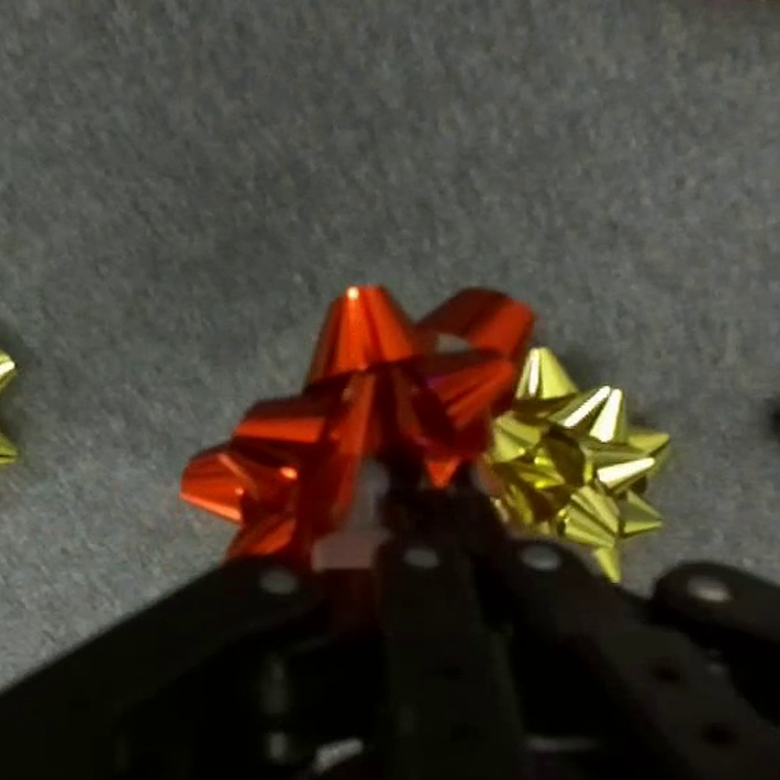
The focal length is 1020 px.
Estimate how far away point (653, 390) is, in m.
0.27
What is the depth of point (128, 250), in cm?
24.6
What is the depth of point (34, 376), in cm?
26.3
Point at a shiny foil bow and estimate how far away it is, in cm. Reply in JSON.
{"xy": [350, 415], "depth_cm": 15.8}
